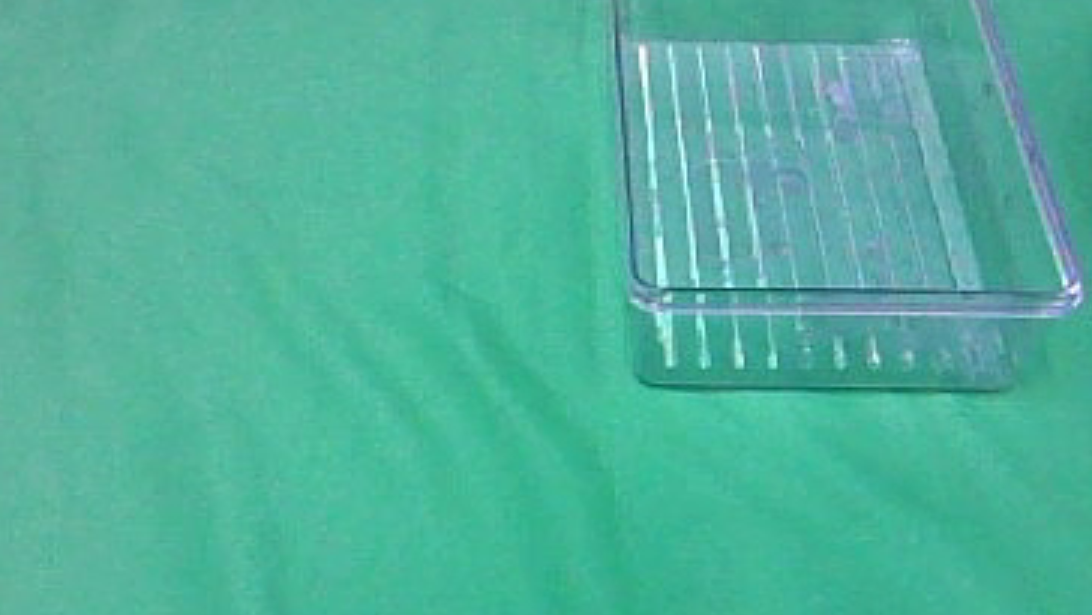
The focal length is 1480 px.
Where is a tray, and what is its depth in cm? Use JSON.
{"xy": [820, 157], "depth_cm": 53.9}
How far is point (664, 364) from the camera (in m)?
0.468
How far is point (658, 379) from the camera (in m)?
0.467
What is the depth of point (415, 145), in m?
0.534
